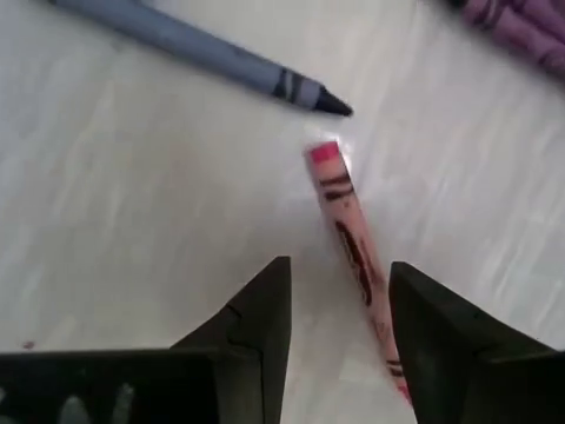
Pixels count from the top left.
<question>Which is nearer to us in this shot, point 456,104 or point 91,108?</question>
<answer>point 91,108</answer>
<question>Under 0.07 m from the camera, the grey-blue crayon at 195,50?</question>
<answer>no</answer>
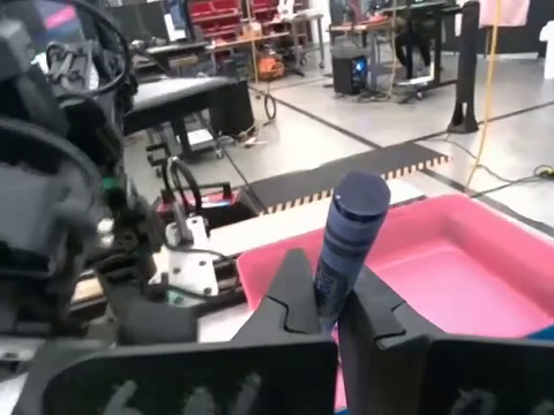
<question>Which is nearer to us in this shot, point 248,295 or point 330,247?</question>
<answer>point 330,247</answer>
<question>Under 0.03 m from the camera, the blue crayon at 350,249?</question>
<answer>no</answer>
